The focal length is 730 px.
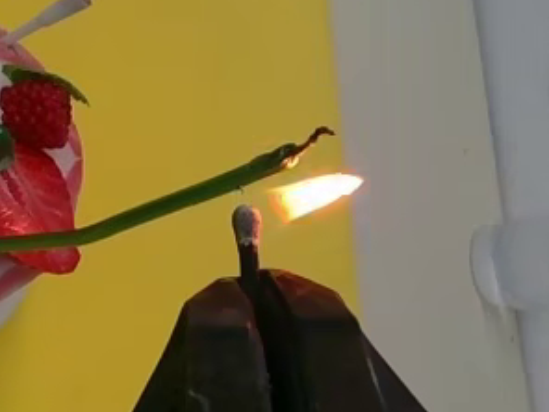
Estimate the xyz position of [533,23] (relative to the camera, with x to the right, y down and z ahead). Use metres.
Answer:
(0.232, -0.165, 0.687)

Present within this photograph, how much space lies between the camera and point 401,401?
0.072 meters

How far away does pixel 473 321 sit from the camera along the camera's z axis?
587 mm

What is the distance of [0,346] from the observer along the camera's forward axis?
0.249m

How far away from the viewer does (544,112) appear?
670 millimetres

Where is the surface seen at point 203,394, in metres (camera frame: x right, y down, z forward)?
(-0.007, 0.018, 0.068)

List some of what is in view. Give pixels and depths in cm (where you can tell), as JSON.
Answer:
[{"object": "green candle", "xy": [138, 216]}, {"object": "match", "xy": [243, 232], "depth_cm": 11.2}]

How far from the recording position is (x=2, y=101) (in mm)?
173

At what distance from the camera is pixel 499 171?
68.8 centimetres

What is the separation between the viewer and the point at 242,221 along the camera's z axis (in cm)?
11.5

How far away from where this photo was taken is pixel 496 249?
0.625 m
